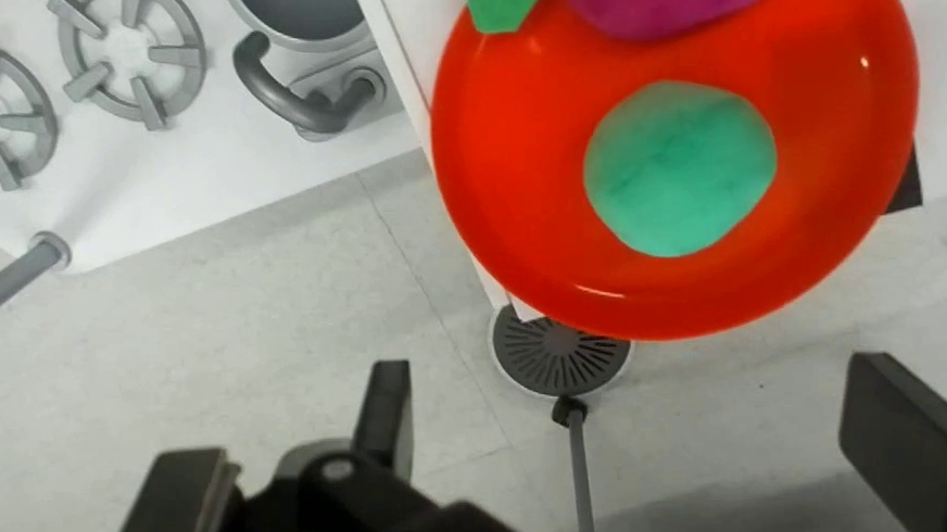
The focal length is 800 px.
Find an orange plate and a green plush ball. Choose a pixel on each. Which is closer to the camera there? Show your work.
Orange plate: pixel (809, 52), depth ≈ 30.1 cm
Green plush ball: pixel (684, 152), depth ≈ 26.8 cm
Compare the depths: 26.8 < 30.1
Closer to the camera: green plush ball
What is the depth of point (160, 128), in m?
0.74
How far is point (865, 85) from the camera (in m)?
0.30
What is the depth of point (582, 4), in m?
0.28
